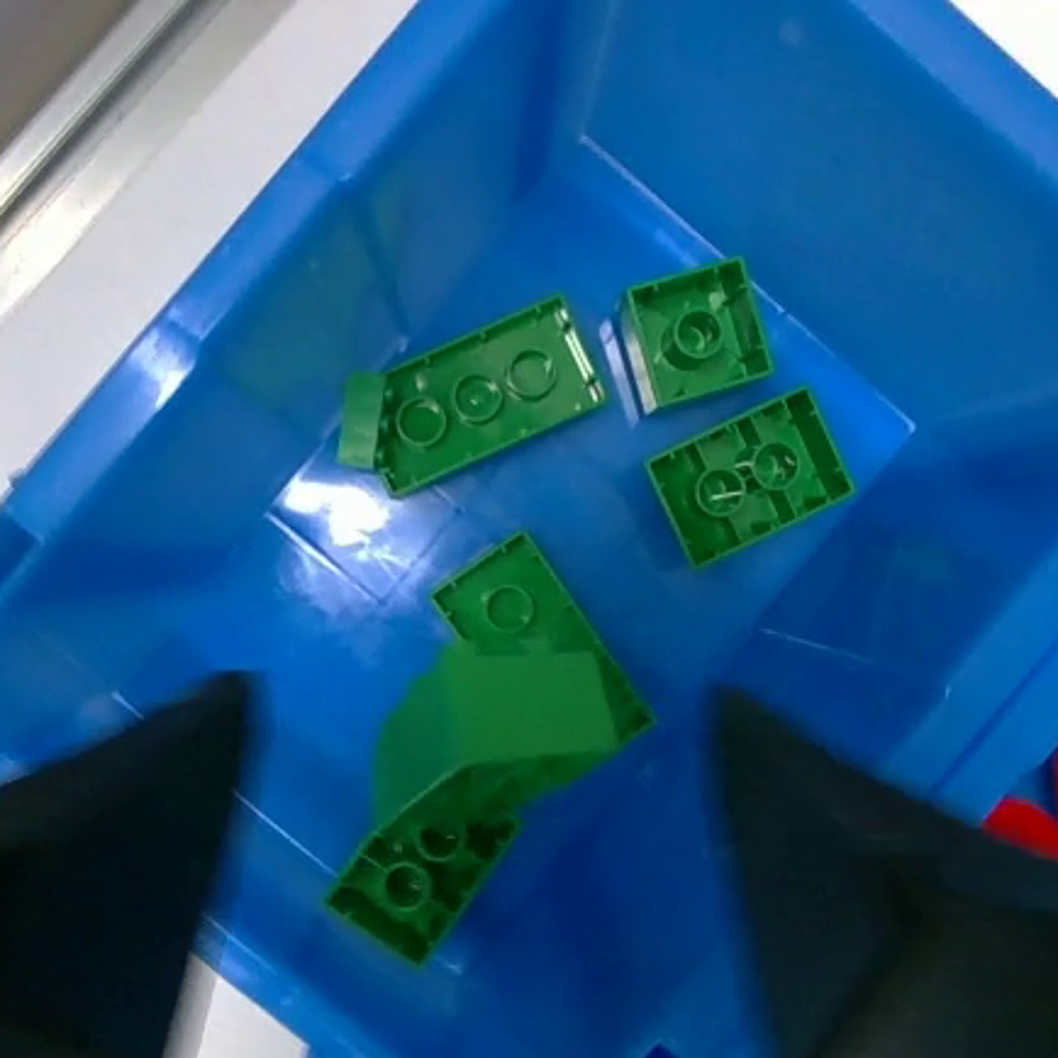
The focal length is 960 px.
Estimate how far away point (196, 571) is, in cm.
24.3
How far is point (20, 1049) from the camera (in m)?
0.080
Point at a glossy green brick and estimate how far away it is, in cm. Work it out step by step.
Location: (496, 388)
Edges: (339, 452), (583, 353)
Size in pixels = √((583 − 339)² + (452 − 353)²) = 263 px
True size ≈ 6.9 cm
Depth = focal length × true size ÷ size in pixels = 960 × 6.9 ÷ 263 = 25.2 cm
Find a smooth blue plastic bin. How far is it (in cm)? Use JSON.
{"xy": [1047, 376], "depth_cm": 20.1}
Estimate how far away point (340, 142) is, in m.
0.157
